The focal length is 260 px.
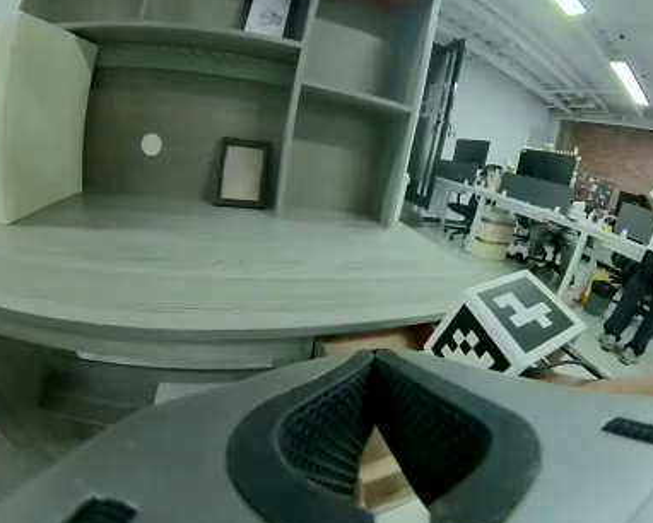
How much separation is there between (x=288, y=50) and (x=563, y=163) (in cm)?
233.0

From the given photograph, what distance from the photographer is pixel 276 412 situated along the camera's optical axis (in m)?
0.07

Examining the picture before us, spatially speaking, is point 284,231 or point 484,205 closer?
point 284,231

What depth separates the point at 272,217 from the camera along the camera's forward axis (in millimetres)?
506

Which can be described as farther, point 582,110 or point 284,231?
point 582,110

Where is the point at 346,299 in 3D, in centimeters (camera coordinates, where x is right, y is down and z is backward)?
(2.1, 4.3, -28.6)

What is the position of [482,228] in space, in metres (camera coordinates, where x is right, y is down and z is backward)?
(1.652, -0.332, -2.416)

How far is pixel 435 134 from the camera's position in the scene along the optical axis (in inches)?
105.54

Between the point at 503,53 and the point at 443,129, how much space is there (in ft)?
4.94

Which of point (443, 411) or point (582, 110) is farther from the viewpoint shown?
point (582, 110)

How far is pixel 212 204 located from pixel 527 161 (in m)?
2.56

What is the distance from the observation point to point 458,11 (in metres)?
1.74

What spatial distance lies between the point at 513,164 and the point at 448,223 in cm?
130.7

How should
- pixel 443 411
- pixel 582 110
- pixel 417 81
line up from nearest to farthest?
pixel 443 411 < pixel 417 81 < pixel 582 110

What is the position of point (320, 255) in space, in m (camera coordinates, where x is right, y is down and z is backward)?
(-0.009, -0.009, -0.381)

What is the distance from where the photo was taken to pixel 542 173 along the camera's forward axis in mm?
1690

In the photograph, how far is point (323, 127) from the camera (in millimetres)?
540

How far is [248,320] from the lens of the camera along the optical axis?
236 millimetres

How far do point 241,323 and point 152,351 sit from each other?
0.11m

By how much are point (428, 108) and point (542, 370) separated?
3452mm

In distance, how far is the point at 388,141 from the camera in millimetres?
543

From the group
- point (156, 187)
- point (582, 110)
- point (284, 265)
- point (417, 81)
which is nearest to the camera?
point (284, 265)

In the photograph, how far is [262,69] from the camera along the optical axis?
0.45 meters
